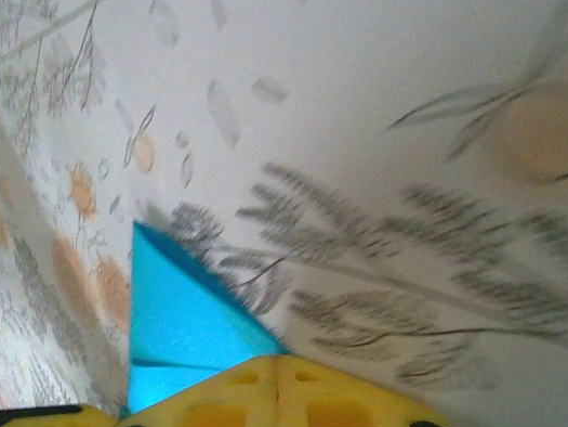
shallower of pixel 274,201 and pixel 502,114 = pixel 502,114
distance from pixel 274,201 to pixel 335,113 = 2.2 cm
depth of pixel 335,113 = 6.6 cm
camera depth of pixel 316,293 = 8.0 cm
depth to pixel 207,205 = 9.6 cm
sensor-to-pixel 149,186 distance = 11.1 cm
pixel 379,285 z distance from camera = 7.0 cm
